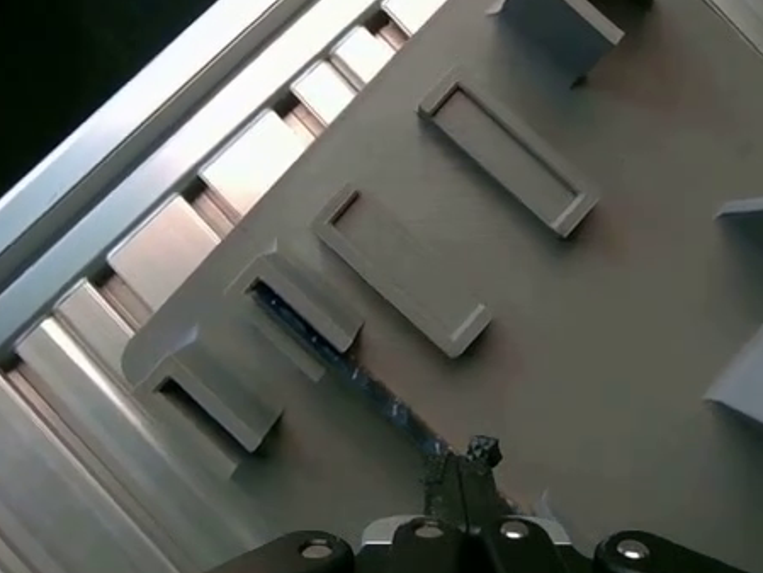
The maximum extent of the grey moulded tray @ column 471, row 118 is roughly 6 centimetres.
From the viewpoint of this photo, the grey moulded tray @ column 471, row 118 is 20 centimetres away.
